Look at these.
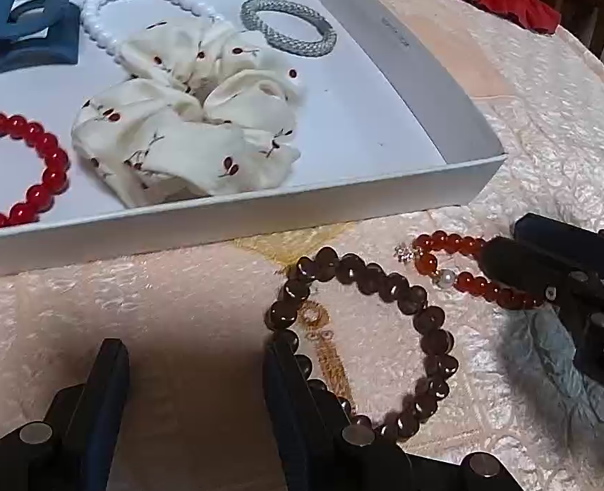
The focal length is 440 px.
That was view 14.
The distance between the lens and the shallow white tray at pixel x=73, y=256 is 12.2 centimeters.
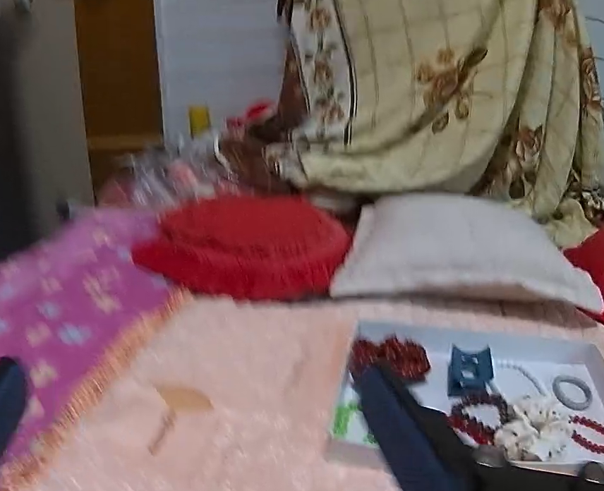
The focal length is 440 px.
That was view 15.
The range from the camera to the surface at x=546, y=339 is 48.5 centimeters.
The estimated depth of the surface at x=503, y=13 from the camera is 94.7 centimeters.
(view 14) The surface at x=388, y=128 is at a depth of 21.2 centimeters.
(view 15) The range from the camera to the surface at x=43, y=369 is 43.7 centimeters.
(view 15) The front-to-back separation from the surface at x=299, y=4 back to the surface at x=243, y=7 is 19.1 centimeters.
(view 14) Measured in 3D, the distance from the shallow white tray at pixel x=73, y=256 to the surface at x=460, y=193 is 16.1 centimeters.
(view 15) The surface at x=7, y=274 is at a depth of 66.8 centimeters.
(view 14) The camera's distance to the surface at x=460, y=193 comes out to 18.8 centimeters.
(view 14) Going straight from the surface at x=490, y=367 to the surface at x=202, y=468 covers 11.4 centimeters.
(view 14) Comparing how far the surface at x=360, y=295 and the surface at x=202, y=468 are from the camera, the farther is the surface at x=360, y=295.
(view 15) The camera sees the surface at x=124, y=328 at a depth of 54.1 centimeters.
